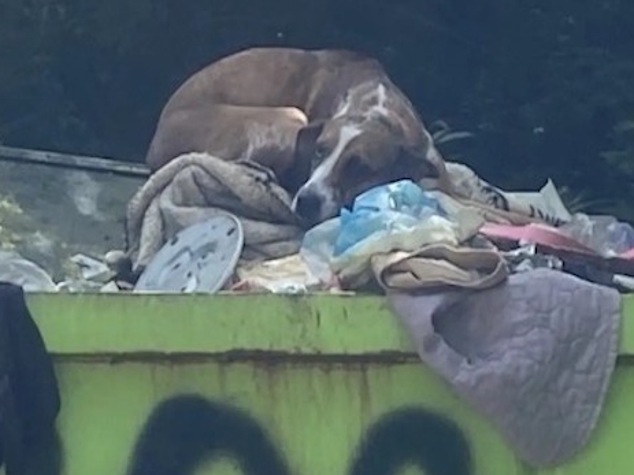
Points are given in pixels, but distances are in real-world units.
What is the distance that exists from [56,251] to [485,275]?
1.17m

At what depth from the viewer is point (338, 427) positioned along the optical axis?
2.61m

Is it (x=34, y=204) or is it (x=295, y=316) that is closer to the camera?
(x=295, y=316)

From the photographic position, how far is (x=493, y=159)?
8975mm

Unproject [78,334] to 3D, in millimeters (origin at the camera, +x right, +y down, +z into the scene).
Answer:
(-346, 141, 2625)

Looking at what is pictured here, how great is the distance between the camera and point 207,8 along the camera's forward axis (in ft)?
32.4

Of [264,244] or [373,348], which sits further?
[264,244]

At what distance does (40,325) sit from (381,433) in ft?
1.71

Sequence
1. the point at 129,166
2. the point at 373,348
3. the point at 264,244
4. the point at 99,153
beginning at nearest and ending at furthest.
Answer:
the point at 373,348, the point at 264,244, the point at 129,166, the point at 99,153

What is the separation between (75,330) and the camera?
8.61 feet

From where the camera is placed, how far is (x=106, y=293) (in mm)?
2640

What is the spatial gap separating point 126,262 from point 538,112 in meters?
6.09

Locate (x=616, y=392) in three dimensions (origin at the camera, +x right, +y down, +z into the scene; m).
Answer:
(0.43, 0.22, 2.59)

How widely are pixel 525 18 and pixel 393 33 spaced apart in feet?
2.33

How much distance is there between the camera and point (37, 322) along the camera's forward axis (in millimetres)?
2632

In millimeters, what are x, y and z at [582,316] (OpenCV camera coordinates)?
(381, 114, 2582)

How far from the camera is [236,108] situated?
4883 millimetres

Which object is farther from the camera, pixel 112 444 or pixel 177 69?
pixel 177 69

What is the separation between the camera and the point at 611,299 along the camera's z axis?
259 cm

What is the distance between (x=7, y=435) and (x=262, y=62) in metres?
2.86

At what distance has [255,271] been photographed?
289 centimetres

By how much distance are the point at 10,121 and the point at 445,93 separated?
2352 millimetres

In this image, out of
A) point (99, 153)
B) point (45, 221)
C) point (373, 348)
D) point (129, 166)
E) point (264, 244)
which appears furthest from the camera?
point (99, 153)
